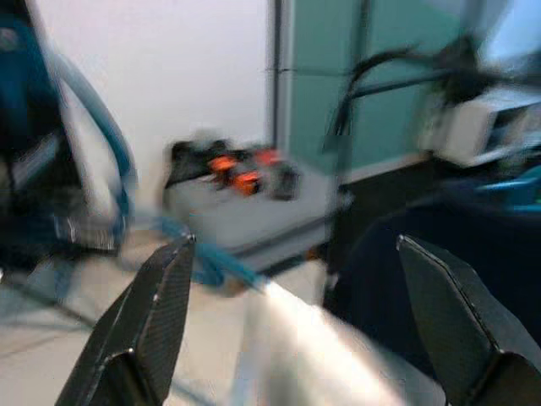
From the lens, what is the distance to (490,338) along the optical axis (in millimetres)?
67

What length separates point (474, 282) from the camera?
8.1cm

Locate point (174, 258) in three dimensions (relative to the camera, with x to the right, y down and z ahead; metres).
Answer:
(-0.025, 0.016, 0.091)

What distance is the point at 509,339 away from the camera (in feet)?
0.221

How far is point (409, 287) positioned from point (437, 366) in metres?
0.024

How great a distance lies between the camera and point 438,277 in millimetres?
87

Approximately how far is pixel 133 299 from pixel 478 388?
7.7 centimetres

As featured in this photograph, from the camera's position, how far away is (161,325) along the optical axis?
0.077m

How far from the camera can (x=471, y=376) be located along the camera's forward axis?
7.3 centimetres

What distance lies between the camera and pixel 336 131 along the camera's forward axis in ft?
1.748

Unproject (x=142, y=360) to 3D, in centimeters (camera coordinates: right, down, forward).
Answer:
(-2.5, 3.3, 6.7)

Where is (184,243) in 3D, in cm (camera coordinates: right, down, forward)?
(-2.5, 1.4, 10.0)

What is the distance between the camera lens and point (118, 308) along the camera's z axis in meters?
0.076

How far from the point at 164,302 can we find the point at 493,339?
0.070 meters

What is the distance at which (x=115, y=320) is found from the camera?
0.072 meters
